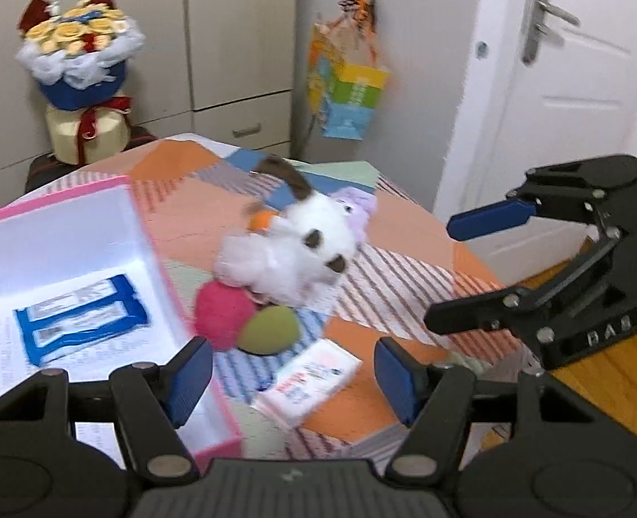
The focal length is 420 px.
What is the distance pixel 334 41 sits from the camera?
2.911 ft

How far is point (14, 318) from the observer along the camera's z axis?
34.0 cm

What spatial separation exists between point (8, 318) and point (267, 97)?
3.534 ft

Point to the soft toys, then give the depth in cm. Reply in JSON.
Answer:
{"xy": [290, 254], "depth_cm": 36.2}

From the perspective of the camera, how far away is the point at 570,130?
98.1 centimetres

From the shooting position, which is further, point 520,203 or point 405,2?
point 405,2

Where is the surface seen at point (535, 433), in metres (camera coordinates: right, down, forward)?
(0.041, 0.033, 0.066)

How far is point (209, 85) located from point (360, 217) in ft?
2.76

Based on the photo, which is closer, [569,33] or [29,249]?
[29,249]

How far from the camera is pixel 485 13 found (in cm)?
63.9

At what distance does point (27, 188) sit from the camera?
30.83 inches

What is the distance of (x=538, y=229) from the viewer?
4.071 ft

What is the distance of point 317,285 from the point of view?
43.7 cm

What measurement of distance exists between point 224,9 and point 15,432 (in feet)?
3.85

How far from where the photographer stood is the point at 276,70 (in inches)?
46.93

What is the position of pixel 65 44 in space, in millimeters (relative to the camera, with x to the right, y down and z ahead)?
(-463, -398, 594)

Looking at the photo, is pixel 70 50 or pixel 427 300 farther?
pixel 70 50

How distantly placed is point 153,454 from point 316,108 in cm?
102.4
